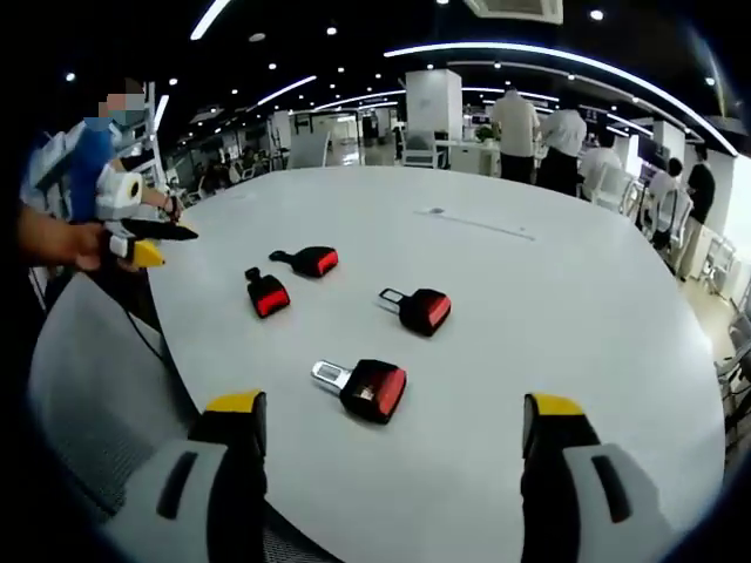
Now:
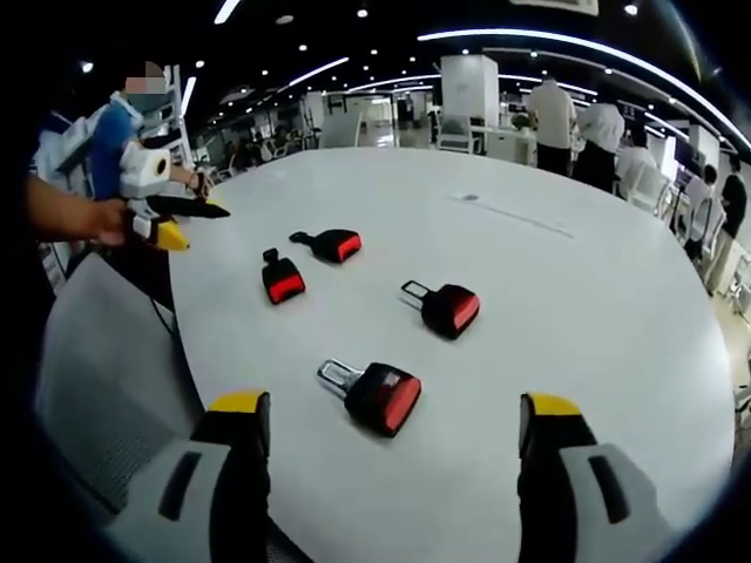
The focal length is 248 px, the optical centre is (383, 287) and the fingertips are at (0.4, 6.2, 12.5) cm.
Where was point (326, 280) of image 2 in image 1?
[308, 294]
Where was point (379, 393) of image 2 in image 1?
[370, 385]
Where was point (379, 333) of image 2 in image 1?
[361, 336]
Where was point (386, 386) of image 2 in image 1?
[376, 378]
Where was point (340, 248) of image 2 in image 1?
[320, 263]
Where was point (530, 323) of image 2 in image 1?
[500, 319]
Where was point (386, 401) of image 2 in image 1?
[377, 391]
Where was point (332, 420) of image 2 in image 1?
[328, 414]
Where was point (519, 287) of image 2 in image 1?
[486, 289]
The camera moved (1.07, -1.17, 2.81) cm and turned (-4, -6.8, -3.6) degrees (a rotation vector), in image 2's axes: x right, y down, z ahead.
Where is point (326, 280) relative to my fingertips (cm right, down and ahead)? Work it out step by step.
Match in image 1: (308, 294)
Lens distortion: too large to triangulate
Depth ≈ 32.8 cm
Right of the camera ≈ -7.7 cm
Down from the camera ≈ -0.8 cm
Offset = (right, down, depth) − fingertips = (-7.7, -0.8, 32.8) − (0.4, 6.2, 12.5) = (-8.1, -7.0, 20.3) cm
Between the fingers? no
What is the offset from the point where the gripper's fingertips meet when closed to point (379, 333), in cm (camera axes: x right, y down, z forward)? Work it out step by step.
Match in image 1: (361, 336)
Lens distortion: small
Without the rotation = (361, 336) rotated by (4, 6.8, 3.6) degrees = (388, 318)
Shift in y = 318 − 333 = -15 px
Pixels from centre = 318 − 287 = 31 px
Depth = (focal length × move down − pixels from centre × move ahead) ÷ shift = (248 × (-1.17) − 31 × 2.81) ÷ (-15) = (-290.16 − 87.11) ÷ (-15) = -377.27 ÷ (-15) = 25.2 cm
Right of the camera = (x − centre x) × depth ÷ focal length = (379 − 383) × 25.2 ÷ 248 = -0.4 cm
Down from the camera = (y − centre y) × depth ÷ focal length = (333 − 287) × 25.2 ÷ 248 = 4.7 cm
Offset = (right, down, depth) − fingertips = (-0.4, 4.7, 25.2) − (0.4, 6.2, 12.5) = (-0.8, -1.5, 12.7) cm
Between the fingers? no
